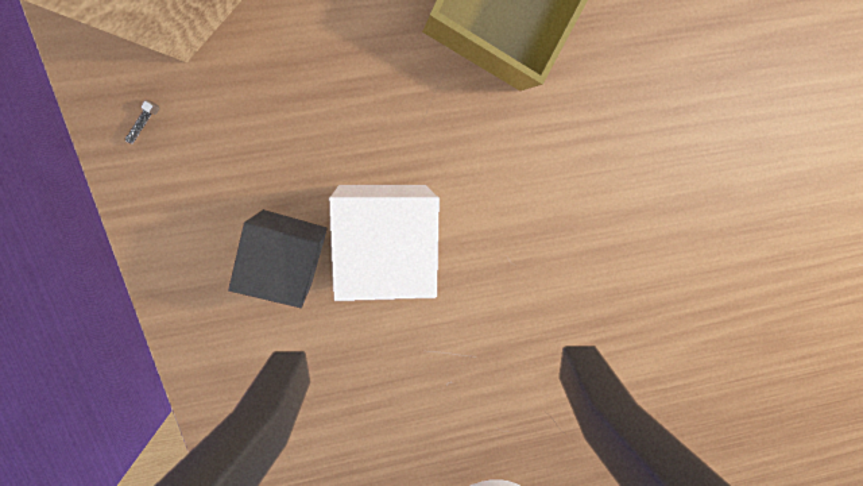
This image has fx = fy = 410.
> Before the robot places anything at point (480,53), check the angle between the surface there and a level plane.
89°
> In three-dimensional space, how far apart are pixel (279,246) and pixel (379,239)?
0.059 m
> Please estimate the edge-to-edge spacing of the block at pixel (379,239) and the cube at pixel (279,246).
0.009 m
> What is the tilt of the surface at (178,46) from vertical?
0°
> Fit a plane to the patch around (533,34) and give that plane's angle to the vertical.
90°
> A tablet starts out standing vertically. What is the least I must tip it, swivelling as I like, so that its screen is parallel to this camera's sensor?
73°
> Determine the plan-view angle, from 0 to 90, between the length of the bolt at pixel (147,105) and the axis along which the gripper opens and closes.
51°
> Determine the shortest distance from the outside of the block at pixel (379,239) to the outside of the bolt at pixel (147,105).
0.111 m
